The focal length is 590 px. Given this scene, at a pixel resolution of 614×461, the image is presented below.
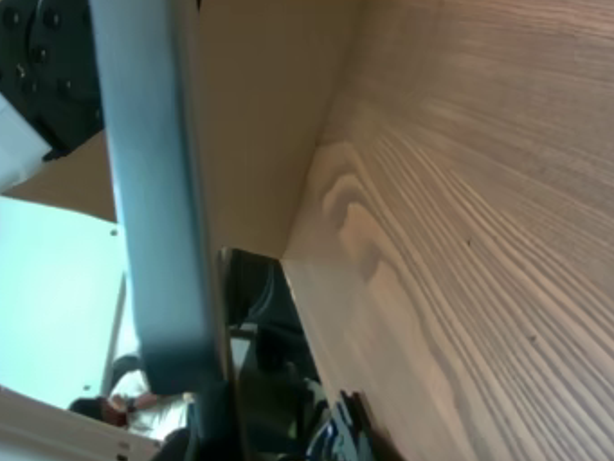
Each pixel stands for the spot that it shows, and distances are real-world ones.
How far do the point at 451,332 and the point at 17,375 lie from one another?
92.62 inches

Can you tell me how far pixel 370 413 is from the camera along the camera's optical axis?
1.730 feet

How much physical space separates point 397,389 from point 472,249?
5.60 inches

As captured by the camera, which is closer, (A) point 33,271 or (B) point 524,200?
(B) point 524,200

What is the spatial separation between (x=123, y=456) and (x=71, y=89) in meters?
0.242

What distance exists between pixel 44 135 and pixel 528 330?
28.3 cm

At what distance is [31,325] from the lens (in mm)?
2252

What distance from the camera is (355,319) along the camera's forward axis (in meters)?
0.595

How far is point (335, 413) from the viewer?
55.1 centimetres

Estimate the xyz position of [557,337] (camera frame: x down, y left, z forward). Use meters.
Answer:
(0.060, -0.138, 0.328)

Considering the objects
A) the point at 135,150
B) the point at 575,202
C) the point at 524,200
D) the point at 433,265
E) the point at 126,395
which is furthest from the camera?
the point at 126,395

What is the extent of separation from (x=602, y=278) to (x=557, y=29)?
0.556ft

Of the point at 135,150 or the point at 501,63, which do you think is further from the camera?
the point at 501,63

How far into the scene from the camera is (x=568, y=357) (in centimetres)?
31.8

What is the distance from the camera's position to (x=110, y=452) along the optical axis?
35.4 cm

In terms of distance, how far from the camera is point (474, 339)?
0.401 meters

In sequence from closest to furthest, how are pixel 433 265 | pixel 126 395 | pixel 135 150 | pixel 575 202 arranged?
1. pixel 135 150
2. pixel 575 202
3. pixel 433 265
4. pixel 126 395

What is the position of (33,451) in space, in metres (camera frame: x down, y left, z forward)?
(0.126, 0.156, 0.322)

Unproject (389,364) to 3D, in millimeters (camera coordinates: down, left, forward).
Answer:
(116, -71, 506)

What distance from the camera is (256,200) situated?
849mm

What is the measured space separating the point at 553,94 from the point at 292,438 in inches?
80.49

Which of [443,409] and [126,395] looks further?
[126,395]

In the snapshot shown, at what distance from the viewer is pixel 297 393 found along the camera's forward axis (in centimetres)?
228.3
